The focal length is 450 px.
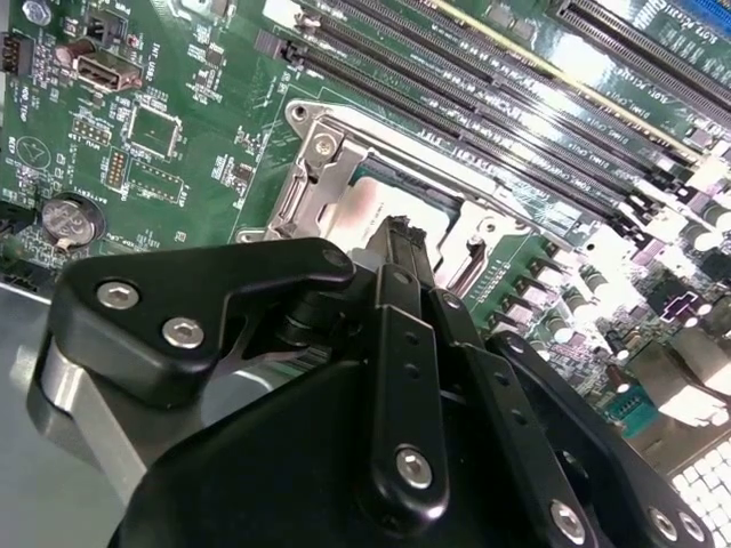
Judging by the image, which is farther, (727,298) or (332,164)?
(727,298)

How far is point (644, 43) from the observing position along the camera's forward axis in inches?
5.45

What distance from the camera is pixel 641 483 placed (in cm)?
8.8

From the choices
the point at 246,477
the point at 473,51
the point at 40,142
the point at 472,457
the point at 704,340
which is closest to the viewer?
the point at 246,477

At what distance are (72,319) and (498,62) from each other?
13.9 cm

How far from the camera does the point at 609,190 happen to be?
0.544ft

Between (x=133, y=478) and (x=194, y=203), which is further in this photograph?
(x=194, y=203)

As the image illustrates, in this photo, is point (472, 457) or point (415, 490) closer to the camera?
point (415, 490)

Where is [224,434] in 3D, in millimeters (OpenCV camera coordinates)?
(-20, 24, 65)

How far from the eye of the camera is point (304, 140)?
0.16m

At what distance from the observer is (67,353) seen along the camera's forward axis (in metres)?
0.07

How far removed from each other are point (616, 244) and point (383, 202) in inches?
3.83

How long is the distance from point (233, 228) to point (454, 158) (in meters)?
0.09

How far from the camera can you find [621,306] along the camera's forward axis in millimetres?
198

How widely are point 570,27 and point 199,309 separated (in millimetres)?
138

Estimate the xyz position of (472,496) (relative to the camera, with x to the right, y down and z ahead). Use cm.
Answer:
(1.8, 3.7, 7.3)

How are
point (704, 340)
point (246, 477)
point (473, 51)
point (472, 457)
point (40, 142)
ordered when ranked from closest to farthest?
point (246, 477) → point (472, 457) → point (473, 51) → point (40, 142) → point (704, 340)

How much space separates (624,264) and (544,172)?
5.8 cm

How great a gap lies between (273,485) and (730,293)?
0.21 m

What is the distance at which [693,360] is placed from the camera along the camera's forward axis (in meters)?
0.19

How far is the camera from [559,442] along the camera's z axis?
10.3 centimetres

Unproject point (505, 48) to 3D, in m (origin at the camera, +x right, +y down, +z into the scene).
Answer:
(0.045, -0.071, 0.144)

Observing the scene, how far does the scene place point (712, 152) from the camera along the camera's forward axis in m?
0.16
